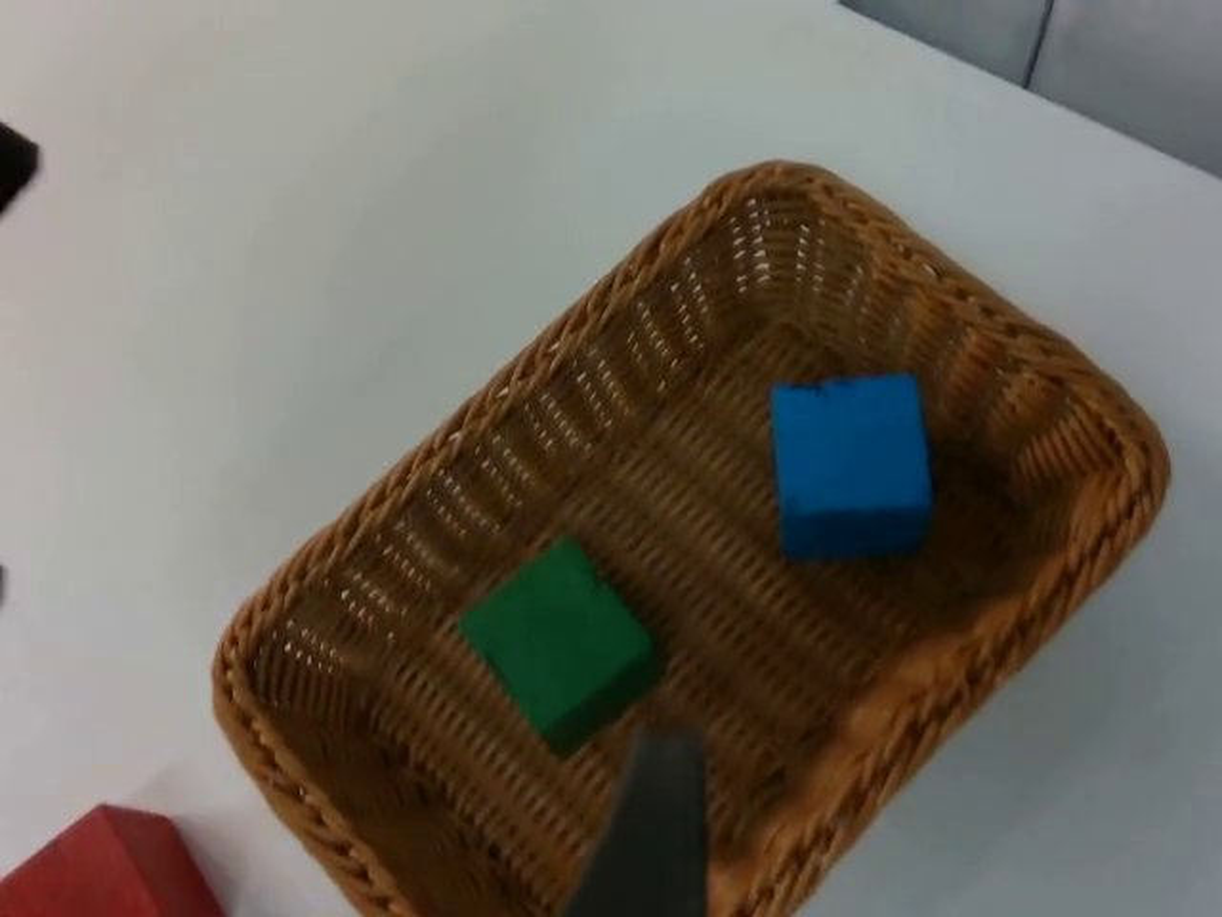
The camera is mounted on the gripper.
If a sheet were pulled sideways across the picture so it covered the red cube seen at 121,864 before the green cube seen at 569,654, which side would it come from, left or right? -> left
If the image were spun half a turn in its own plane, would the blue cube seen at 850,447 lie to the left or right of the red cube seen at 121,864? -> left
